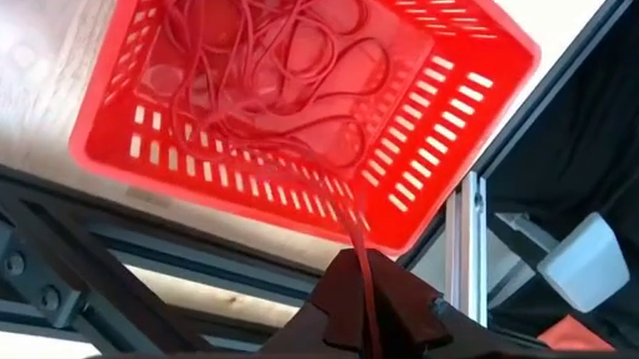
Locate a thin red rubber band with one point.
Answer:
[356, 241]

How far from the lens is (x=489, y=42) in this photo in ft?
0.575

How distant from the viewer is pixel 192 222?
0.212 m

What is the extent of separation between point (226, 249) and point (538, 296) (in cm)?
151.3

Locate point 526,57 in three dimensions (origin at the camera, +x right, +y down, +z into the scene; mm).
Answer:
(86, -50, 169)

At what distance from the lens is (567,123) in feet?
1.834

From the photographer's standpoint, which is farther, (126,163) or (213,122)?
(213,122)

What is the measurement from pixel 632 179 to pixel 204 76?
63.9 cm

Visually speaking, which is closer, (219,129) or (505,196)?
(219,129)

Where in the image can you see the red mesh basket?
(440,73)

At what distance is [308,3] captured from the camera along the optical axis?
18.1 centimetres

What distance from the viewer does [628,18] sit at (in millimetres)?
250

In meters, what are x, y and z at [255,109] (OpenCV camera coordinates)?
(-0.031, -0.033, 0.195)

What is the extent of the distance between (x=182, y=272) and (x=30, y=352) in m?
0.103

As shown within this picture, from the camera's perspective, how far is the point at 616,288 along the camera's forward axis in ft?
1.884

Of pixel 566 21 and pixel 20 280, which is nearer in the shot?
pixel 20 280

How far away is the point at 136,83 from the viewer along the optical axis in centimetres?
16.8

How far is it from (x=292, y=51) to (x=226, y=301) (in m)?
0.150

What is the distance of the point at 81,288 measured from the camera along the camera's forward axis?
140 mm
